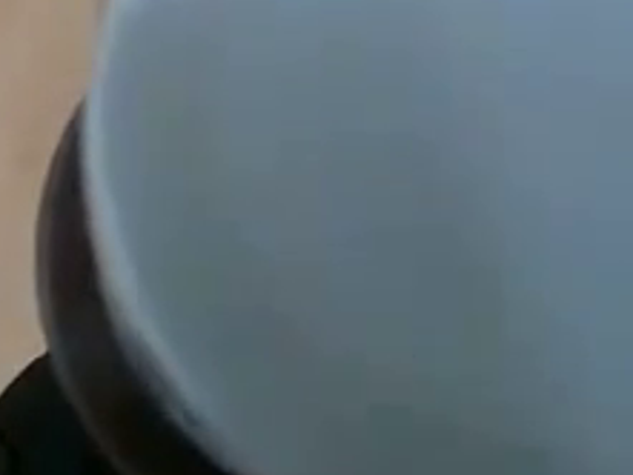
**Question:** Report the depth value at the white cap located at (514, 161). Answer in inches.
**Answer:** 2.2in

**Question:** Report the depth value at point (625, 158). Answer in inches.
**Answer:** 2.2in

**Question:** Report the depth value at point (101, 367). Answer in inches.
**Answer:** 2.8in

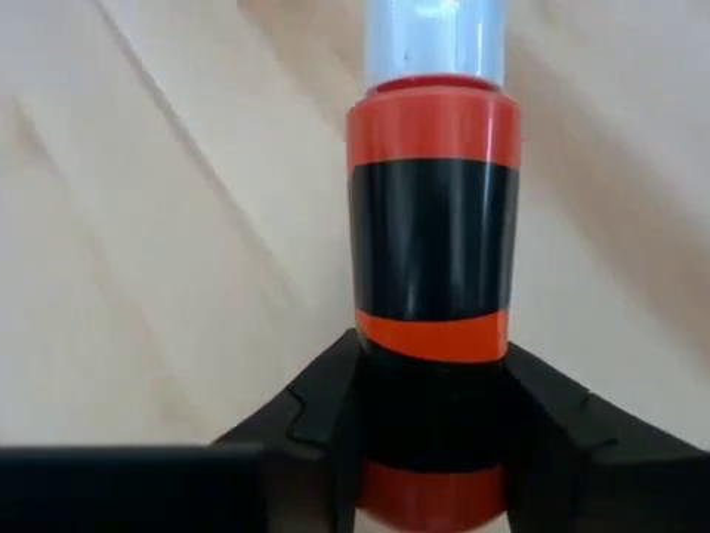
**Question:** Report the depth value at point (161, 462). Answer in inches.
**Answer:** 1.4in

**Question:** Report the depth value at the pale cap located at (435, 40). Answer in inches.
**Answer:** 3.1in

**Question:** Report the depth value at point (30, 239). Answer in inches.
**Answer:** 6.3in

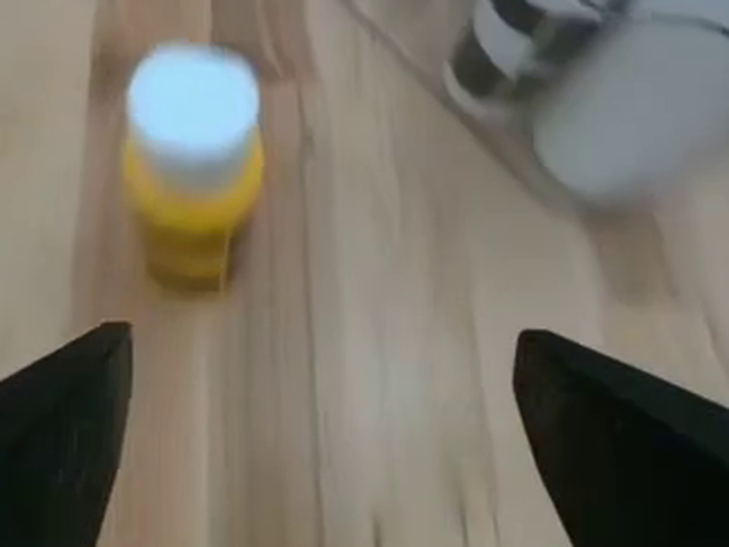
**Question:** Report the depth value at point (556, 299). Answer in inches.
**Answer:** 10.1in

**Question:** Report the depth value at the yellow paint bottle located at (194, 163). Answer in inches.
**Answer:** 5.6in

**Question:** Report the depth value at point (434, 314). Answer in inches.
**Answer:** 9.6in

